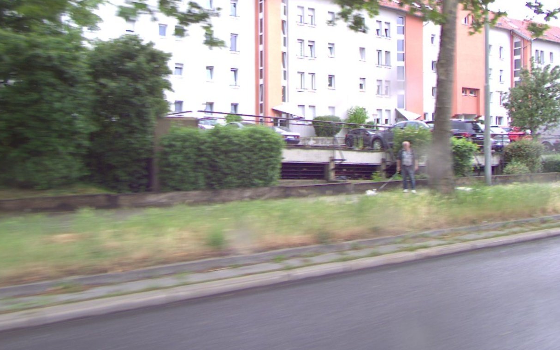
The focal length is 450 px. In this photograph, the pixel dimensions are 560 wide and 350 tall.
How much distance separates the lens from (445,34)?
8.88 meters

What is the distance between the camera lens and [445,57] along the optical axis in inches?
351

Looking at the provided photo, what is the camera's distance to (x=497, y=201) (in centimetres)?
827

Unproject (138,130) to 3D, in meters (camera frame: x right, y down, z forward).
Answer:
(-3.80, -1.13, 11.87)

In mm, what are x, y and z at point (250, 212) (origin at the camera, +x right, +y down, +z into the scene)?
(-399, 476, 6004)

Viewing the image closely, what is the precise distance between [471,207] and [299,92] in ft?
101

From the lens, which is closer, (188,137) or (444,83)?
(444,83)

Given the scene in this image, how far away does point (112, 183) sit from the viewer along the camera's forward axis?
39.8 ft

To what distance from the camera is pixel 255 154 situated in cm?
1278

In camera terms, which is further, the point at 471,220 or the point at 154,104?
the point at 154,104

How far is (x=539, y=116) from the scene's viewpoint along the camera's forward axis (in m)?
21.9

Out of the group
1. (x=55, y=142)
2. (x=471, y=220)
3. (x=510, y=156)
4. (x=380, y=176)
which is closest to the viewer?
(x=471, y=220)

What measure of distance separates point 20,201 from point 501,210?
9.46 metres

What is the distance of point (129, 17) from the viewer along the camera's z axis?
4893mm

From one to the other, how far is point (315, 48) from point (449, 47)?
100ft

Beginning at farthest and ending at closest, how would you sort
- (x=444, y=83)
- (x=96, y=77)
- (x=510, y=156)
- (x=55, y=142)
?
(x=510, y=156), (x=96, y=77), (x=55, y=142), (x=444, y=83)

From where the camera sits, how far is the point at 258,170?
42.5ft

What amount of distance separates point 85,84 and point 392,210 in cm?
784

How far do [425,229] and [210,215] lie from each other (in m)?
3.20

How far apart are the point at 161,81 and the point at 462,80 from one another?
4497cm

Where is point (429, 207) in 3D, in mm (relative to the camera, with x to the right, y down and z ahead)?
(2517, 507, 7913)

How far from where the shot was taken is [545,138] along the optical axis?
25839 millimetres

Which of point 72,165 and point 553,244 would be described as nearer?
point 553,244
